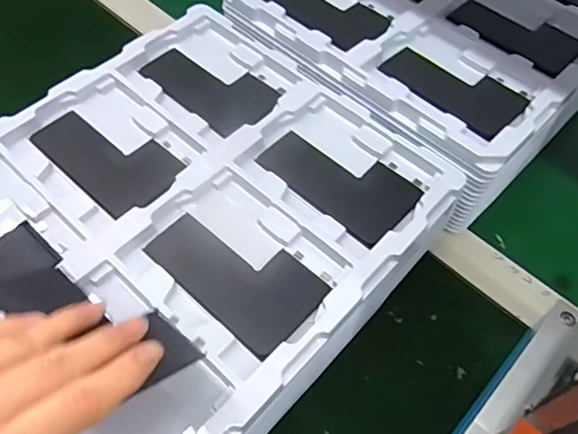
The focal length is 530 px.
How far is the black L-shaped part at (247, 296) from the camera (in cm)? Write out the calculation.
Edge pixels: (181, 216), (299, 326)
Physical size ≈ 10.1 cm
Size in the image = sqrt((299 - 181)^2 + (326 - 216)^2) = 161 px
Depth = focal length * physical size / size in the image = 530 * 10.1 / 161 = 33.2 cm
